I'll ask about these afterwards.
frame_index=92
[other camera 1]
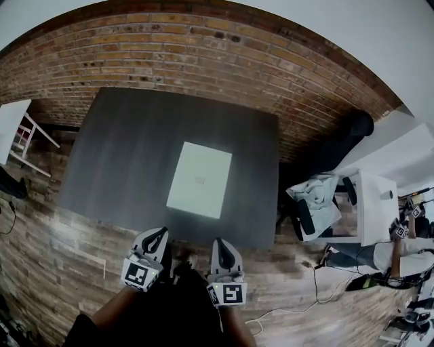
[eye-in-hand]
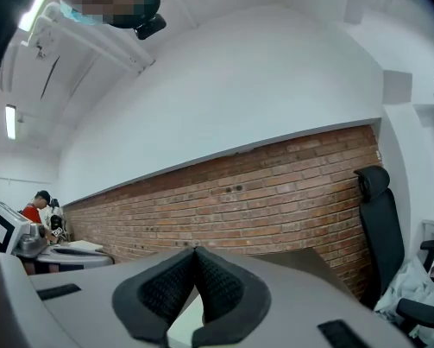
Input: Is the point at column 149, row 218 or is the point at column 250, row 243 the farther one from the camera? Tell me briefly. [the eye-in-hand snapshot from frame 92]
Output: It would be the point at column 149, row 218.
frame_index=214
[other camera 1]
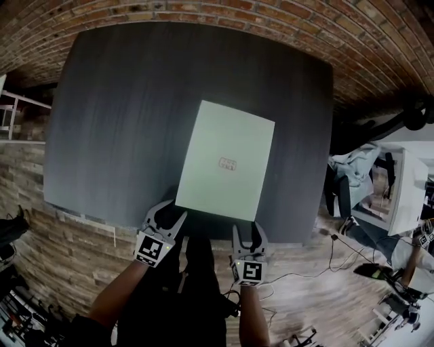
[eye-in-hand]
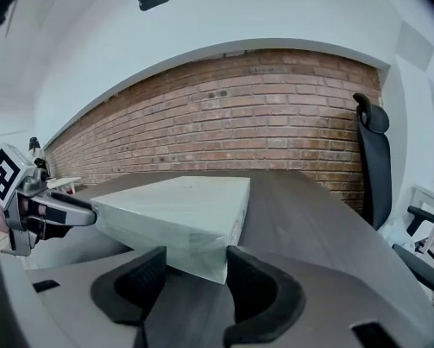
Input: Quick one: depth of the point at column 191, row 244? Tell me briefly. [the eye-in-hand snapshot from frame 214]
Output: It's roughly 4.0 inches from the lens.
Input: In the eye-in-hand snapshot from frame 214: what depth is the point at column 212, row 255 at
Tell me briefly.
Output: It's roughly 3.9 inches from the lens.
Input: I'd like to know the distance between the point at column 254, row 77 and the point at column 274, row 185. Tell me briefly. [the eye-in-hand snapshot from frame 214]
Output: Just about 22.8 inches.
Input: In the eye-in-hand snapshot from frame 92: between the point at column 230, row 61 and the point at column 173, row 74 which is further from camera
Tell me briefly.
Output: The point at column 173, row 74 is further away.
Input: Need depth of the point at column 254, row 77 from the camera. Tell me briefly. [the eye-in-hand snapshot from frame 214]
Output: The depth is 24.6 inches.
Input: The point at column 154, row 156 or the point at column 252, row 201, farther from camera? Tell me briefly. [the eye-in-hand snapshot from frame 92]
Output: The farther one is the point at column 154, row 156.
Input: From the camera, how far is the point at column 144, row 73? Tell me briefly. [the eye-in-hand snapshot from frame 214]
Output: Maybe 24.6 inches.
